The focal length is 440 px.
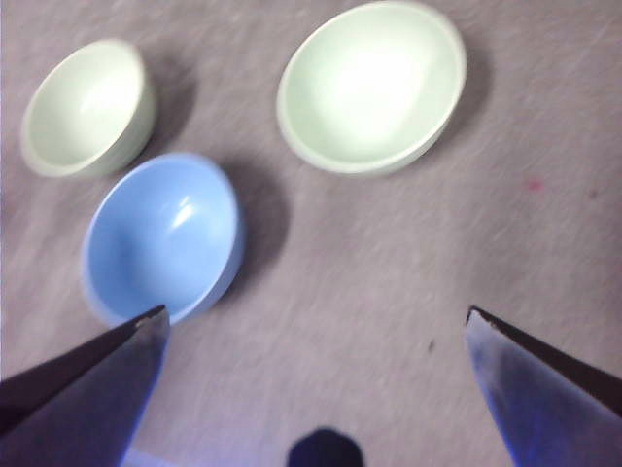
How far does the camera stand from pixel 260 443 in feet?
1.06

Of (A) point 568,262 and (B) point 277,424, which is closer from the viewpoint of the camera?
(A) point 568,262

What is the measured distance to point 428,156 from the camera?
0.35 meters

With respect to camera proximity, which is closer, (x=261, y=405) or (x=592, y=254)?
(x=592, y=254)

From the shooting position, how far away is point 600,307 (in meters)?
0.28

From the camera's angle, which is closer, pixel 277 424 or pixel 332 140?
pixel 277 424

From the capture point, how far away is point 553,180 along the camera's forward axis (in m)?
0.31

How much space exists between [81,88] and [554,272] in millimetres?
465

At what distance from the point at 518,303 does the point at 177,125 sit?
13.73 inches

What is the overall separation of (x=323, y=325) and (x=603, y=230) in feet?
0.67

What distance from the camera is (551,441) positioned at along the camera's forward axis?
0.09m

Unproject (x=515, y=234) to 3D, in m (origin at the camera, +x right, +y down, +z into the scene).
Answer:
(0.138, 0.002, 0.309)

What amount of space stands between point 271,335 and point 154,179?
0.17m

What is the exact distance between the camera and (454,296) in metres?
0.31

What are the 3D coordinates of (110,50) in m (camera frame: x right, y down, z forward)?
(-0.201, -0.176, 0.425)

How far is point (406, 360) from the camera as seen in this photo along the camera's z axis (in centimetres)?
30.8

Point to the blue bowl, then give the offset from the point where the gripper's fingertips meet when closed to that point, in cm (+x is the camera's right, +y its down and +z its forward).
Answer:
(164, 238), offset (-14.0, -2.0, 26.7)

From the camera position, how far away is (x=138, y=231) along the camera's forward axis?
0.39 meters
